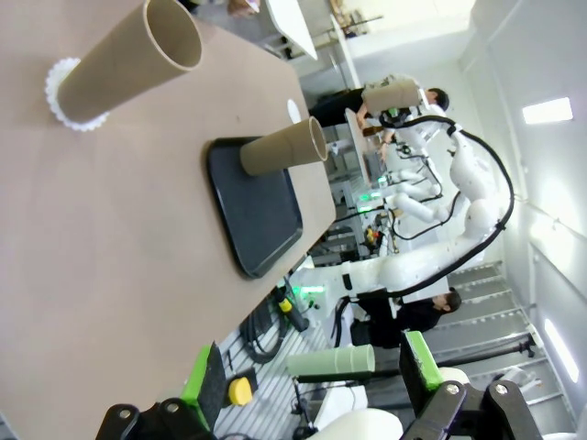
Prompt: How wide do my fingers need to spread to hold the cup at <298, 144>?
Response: 3 in.

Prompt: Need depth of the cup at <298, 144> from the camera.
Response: 23 in.

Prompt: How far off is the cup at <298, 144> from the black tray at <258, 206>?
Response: 6 in.

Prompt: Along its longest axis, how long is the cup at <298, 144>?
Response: 7 in.

